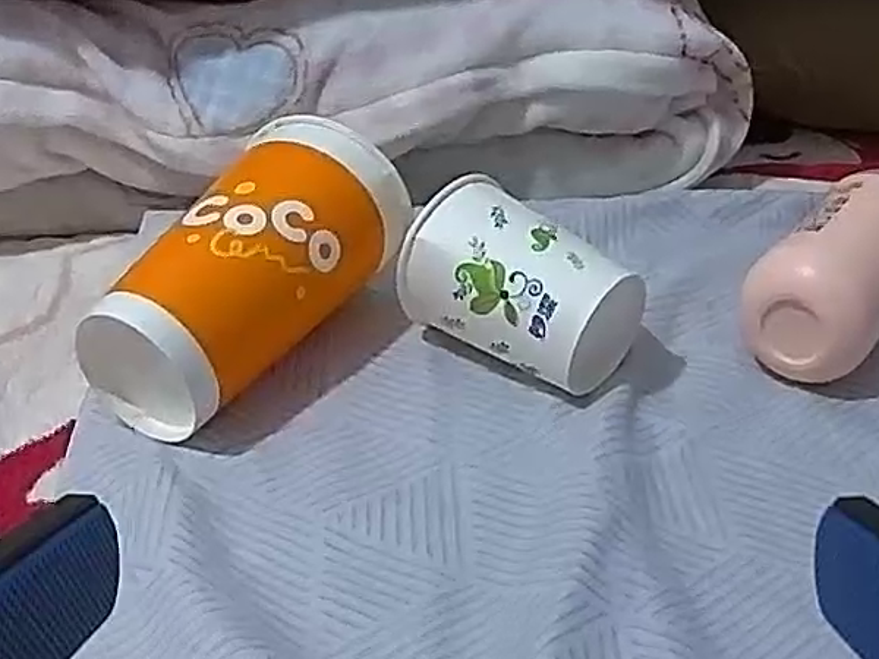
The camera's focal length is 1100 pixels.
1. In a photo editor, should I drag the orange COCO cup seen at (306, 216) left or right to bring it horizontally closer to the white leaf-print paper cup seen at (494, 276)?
Right
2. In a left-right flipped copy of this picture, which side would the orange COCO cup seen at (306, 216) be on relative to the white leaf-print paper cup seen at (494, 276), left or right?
Right
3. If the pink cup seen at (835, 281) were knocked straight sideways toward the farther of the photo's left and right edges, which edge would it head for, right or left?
Left
